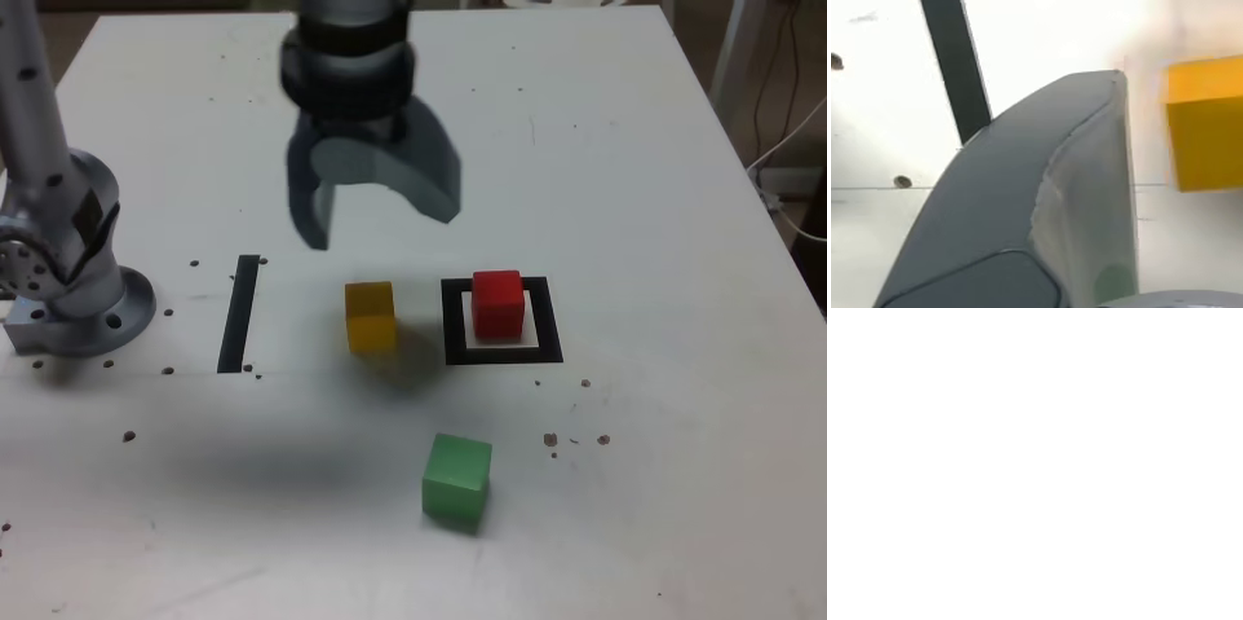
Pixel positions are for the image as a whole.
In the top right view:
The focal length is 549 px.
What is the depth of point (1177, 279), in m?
0.295
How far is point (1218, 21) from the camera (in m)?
0.227
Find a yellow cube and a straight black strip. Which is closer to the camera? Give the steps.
Yellow cube: pixel (1224, 124), depth: about 20.4 cm
Straight black strip: pixel (938, 1), depth: about 23.9 cm
Compare the depths: 20.4 < 23.9
Closer: yellow cube
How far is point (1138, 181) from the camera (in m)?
0.269
